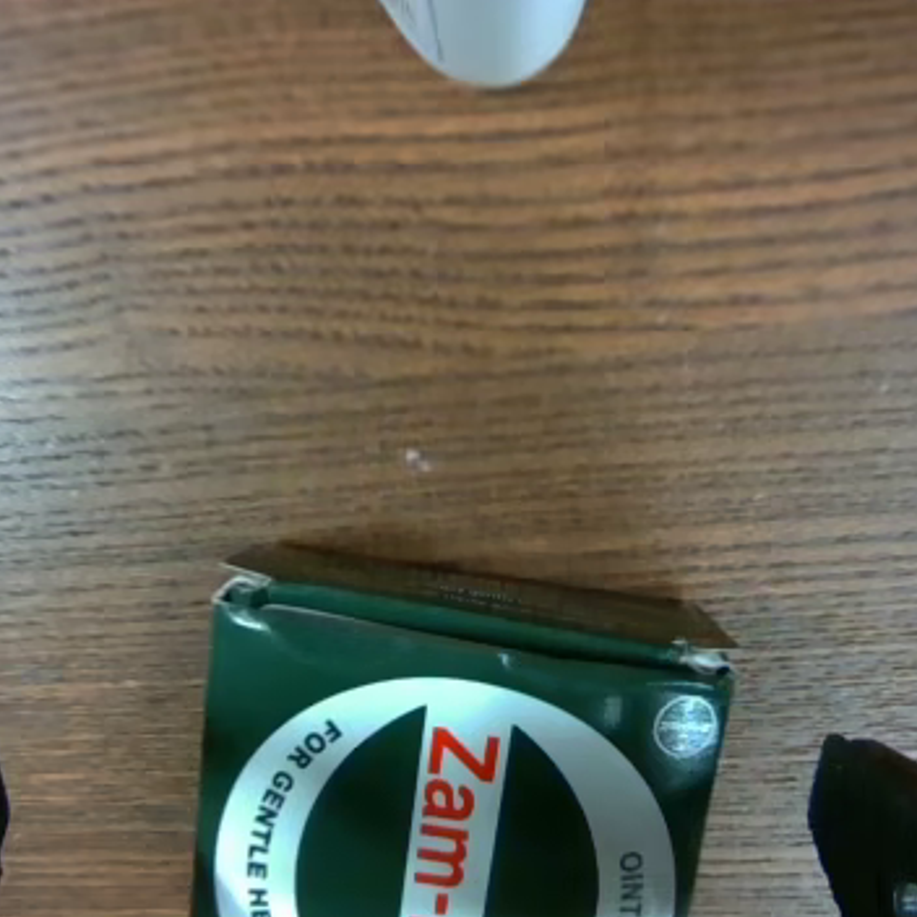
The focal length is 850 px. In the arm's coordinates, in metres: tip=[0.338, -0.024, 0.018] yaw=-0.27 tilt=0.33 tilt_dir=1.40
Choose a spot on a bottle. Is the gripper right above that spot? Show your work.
Bottle: at (485, 37)
Where the gripper would land: (428, 766)
Offset right in the image ≈ 0.006 m
Offset up in the image ≈ 0.089 m
Image right, in the arm's axes = (cos(yaw), sin(yaw)) = (cos(-0.27), sin(-0.27)) = (0.964, -0.267)
Image up, in the arm's axes = (-sin(yaw), cos(yaw)) = (0.267, 0.964)
Move = offset right × image right + offset up × image up = 0.006 × (0.964, -0.267) + 0.089 × (0.267, 0.964) = (0.030, 0.084) m
New position = tip + move = (0.338, -0.024) + (0.030, 0.084) = (0.368, 0.060) m
Distance to move = √(0.030² + 0.084²) = 0.089 m
Lined up (within 0.02 m)? 0.089 ≥ 0.02, so no
